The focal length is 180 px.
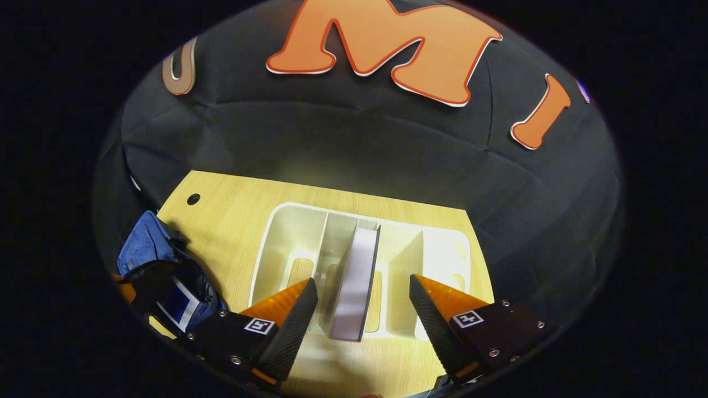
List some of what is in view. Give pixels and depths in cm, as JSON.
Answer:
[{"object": "bookshelf", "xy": [276, 244], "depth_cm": 28.3}]

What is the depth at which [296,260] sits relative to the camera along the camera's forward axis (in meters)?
0.365

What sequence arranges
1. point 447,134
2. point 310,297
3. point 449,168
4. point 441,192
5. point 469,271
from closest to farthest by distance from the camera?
point 310,297, point 469,271, point 447,134, point 449,168, point 441,192

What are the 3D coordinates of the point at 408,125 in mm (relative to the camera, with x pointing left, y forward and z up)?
(-111, 324, 171)

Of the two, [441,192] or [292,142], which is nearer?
[292,142]

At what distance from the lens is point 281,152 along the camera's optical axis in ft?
1.376

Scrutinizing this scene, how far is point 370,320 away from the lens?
29.5 centimetres

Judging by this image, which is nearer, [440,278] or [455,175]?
[440,278]

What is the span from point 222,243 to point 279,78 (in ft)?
1.442

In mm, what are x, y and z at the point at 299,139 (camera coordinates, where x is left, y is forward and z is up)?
(126, 379, 157)

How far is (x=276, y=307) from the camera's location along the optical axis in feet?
0.289

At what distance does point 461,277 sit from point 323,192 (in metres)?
0.452

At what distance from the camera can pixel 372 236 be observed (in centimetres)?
20.8

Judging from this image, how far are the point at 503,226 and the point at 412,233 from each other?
0.662 metres

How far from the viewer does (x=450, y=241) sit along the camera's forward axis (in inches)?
11.08

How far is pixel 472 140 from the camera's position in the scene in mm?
323

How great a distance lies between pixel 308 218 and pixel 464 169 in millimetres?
415

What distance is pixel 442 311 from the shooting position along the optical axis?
0.077 m
